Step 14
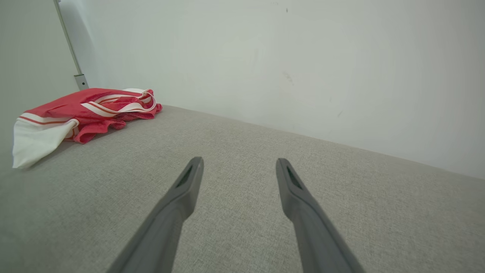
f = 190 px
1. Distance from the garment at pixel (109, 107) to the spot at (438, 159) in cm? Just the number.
76
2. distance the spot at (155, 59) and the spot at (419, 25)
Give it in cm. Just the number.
83
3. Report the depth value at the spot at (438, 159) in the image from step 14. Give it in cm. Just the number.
44
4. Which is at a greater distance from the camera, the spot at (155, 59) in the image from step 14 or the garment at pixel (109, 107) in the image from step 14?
spot at (155, 59) in the image from step 14
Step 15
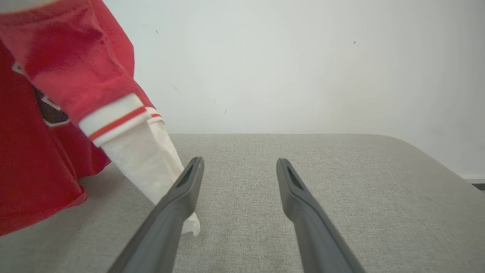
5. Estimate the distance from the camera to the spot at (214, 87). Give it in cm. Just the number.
59
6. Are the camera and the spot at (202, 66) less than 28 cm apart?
No.
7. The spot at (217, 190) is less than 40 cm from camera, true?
Yes.
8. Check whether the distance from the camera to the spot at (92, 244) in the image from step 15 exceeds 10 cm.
Yes.
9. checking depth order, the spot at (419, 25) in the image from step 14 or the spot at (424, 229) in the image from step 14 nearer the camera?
spot at (424, 229) in the image from step 14
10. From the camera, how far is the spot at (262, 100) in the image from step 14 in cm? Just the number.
60
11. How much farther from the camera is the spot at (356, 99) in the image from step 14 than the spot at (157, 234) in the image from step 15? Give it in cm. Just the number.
41
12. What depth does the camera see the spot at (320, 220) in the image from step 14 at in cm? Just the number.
7
